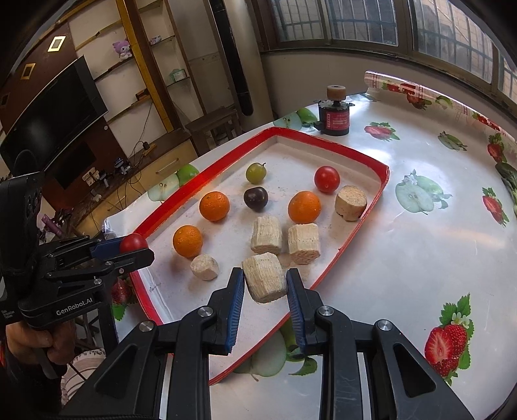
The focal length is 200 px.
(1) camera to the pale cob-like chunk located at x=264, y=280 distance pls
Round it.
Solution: 11 cm.
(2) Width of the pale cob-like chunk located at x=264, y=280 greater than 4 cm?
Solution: No.
